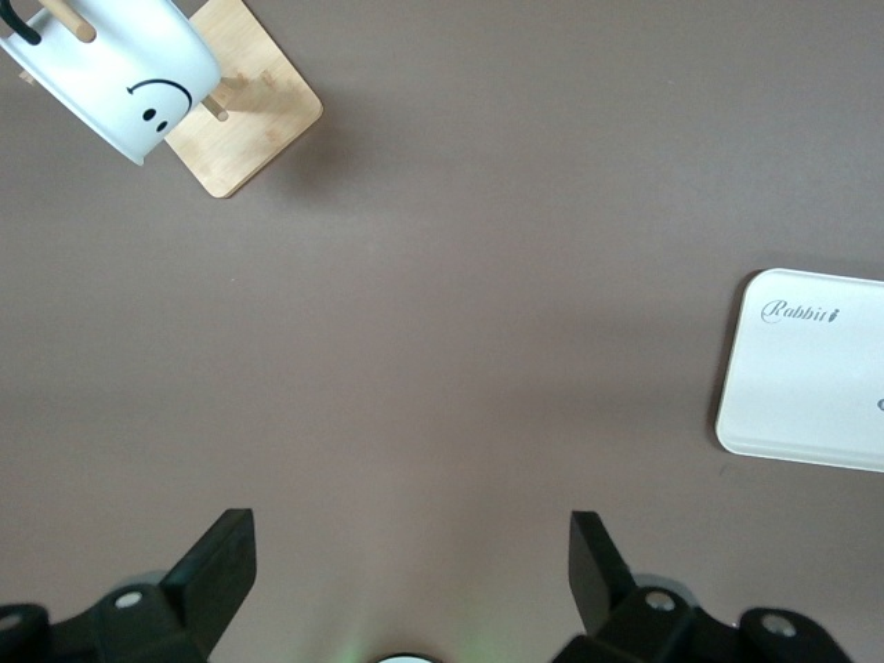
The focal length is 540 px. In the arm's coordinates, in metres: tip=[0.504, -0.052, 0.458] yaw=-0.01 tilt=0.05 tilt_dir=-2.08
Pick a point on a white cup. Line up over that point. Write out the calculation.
White cup: pixel (133, 82)
Where the gripper would land: (446, 339)
Offset right in the picture: about -0.171 m
Offset up in the picture: about 0.194 m
Picture right, in the arm's axes = (cos(yaw), sin(yaw)) = (cos(-0.01), sin(-0.01)) = (1.000, -0.010)
Picture up, in the arm's axes = (-sin(yaw), cos(yaw)) = (0.010, 1.000)
Move = offset right * picture right + offset up * picture up = -0.171 * (1.000, -0.010) + 0.194 * (0.010, 1.000) = (-0.169, 0.196) m
Goal = tip + move = (0.504, -0.052) + (-0.169, 0.196) = (0.335, 0.144) m
Length of the move = sqrt((-0.169)^2 + 0.196^2) = 0.259 m
Lined up already (within 0.02 m)? 0.259 >= 0.02, so no
